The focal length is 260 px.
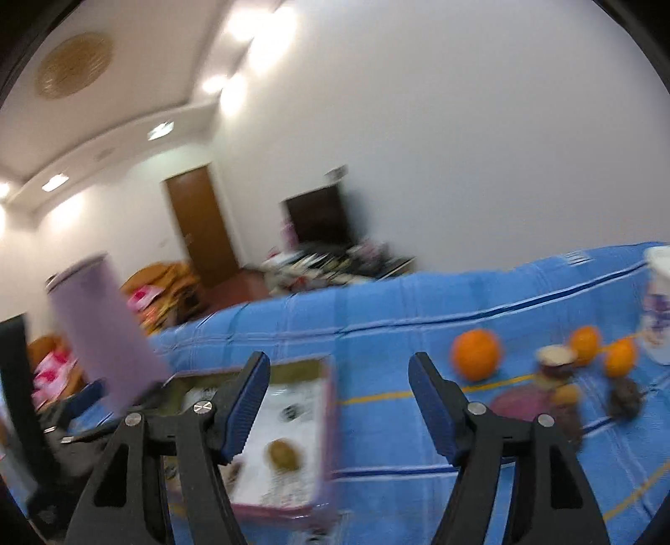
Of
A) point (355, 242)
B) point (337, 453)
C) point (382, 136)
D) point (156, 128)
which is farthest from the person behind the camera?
point (156, 128)

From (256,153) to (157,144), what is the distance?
2.44 meters

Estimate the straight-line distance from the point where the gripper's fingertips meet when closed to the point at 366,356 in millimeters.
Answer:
140

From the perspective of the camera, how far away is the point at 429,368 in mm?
96

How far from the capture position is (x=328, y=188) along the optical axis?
1.64 m

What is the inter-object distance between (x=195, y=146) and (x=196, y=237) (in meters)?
1.67

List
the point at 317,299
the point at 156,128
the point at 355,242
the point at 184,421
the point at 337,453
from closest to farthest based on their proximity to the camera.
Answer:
1. the point at 184,421
2. the point at 337,453
3. the point at 317,299
4. the point at 355,242
5. the point at 156,128

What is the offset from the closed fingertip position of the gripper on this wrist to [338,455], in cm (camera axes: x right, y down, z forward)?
(-0.1, 9.5, 4.3)

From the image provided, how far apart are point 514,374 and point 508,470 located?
0.328 feet

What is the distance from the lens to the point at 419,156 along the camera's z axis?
46.53 inches

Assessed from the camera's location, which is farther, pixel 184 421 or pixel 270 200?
pixel 270 200

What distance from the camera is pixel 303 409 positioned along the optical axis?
0.761 feet

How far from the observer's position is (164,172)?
3.26m

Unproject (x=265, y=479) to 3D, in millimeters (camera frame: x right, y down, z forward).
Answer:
(-59, 155, 161)

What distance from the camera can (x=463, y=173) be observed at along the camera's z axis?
3.439 ft

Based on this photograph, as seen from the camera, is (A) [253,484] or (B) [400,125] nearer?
(A) [253,484]

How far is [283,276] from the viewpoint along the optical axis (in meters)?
2.30

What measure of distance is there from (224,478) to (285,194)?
2.50 metres

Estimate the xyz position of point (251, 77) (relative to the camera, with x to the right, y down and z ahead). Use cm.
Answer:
(-92.0, -222.9, 190.9)

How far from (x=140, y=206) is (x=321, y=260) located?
3491mm

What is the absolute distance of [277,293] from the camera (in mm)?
2608

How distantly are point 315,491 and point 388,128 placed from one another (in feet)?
5.05

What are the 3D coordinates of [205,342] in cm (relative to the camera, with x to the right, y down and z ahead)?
(-19.4, 7.8, 33.5)

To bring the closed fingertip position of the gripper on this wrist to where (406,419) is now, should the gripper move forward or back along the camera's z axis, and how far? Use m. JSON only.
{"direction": "forward", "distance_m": 0.062}

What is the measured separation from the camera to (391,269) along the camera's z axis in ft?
4.76

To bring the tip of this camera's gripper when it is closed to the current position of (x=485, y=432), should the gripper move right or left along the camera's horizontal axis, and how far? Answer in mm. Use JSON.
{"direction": "right", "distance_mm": 45}

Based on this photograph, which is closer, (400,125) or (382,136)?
(400,125)
